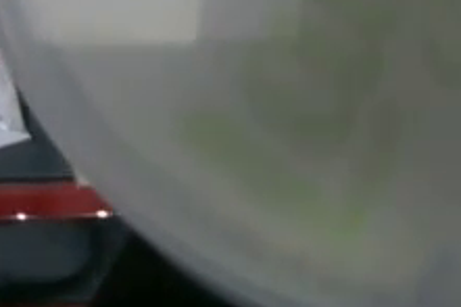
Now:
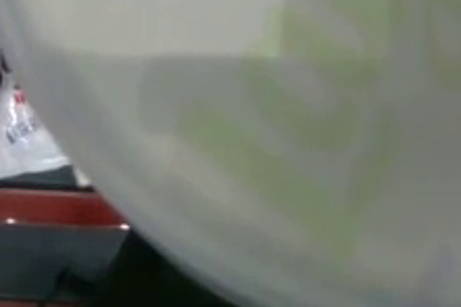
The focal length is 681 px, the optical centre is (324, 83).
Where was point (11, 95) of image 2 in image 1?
out of view
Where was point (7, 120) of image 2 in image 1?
out of view
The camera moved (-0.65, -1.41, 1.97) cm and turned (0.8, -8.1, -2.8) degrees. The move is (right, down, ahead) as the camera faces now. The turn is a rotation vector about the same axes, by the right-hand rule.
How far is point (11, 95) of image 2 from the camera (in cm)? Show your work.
In image 1: out of view, so can't triangulate
Depth ≈ 66.4 cm
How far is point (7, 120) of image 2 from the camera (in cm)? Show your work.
In image 1: out of view, so can't triangulate
Depth ≈ 65.7 cm
